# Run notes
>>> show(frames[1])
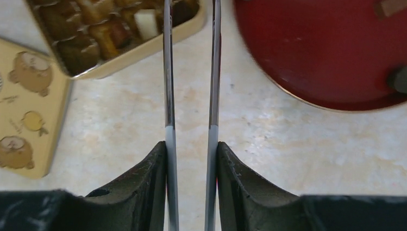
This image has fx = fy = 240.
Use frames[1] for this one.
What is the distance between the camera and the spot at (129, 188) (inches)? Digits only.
3.0
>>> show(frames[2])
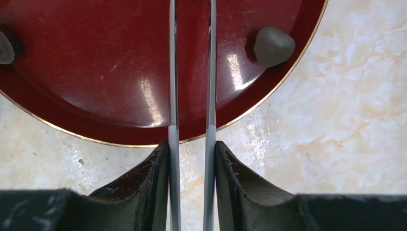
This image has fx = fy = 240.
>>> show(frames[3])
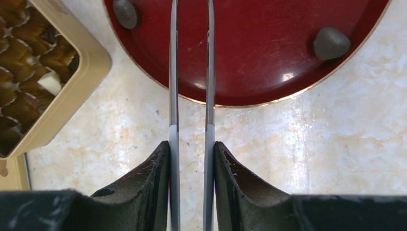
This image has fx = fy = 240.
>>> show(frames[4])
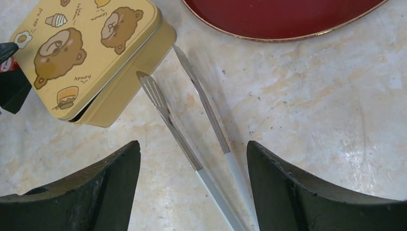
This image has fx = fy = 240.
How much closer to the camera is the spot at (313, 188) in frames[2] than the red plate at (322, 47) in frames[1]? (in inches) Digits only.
1.8
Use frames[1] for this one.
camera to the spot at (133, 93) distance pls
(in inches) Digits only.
12.7
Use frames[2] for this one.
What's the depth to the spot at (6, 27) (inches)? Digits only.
7.5
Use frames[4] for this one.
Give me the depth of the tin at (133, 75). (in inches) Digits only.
11.9
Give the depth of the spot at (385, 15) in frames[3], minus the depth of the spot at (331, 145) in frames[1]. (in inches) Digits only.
-3.0
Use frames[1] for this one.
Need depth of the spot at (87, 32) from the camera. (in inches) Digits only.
10.6
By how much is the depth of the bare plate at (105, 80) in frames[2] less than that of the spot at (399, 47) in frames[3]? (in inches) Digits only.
1.4
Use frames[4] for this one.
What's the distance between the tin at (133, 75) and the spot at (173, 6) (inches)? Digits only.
4.7
